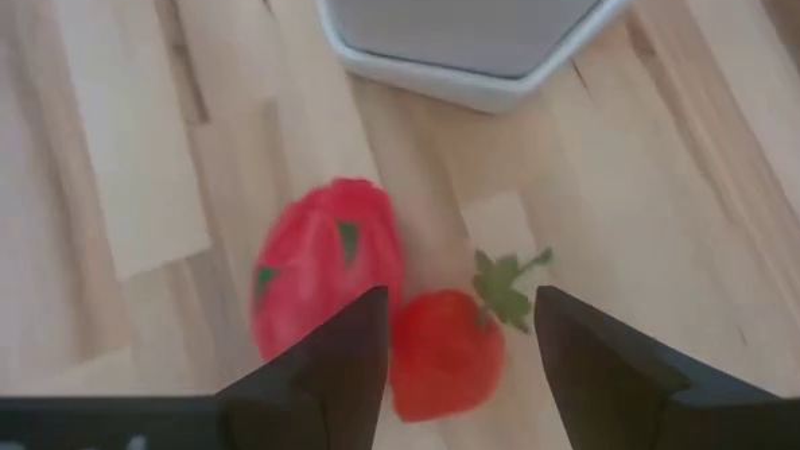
Q: The white plant pot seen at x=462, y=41: still ahead of the fingertips after they advance 82 mm in the direction they face?
A. Yes
B. No
A: B. No
Q: I need to point straight at the strawberry seen at x=447, y=334. How much left/right, how much up/down?
A. left: 5 mm, then down: 20 mm
B. left: 5 mm, then up: 20 mm
A: A. left: 5 mm, then down: 20 mm
Q: From the wrist camera view, is the larger red fruit seen at x=330, y=255 on the gripper's left side?
A. No
B. Yes
A: B. Yes
Q: How far in front of the tool tip does the larger red fruit seen at x=330, y=255 sit along the gripper's axis, ignoring sideways offset?
A. 17 mm
B. 33 mm
C. 126 mm
D. 65 mm
A: A. 17 mm
Q: What forward advance puts the fingertips level with the strawberry seen at x=447, y=334?
A. 68 mm
B. 31 mm
C. 14 mm
A: C. 14 mm
Q: Are the gripper and the white plant pot aligned to within 30 mm?
A. No
B. Yes
A: A. No
Q: How far is the larger red fruit seen at x=330, y=255 from the tool's pointing line, up or down, in the wrist camera image?
A: up: 4 mm
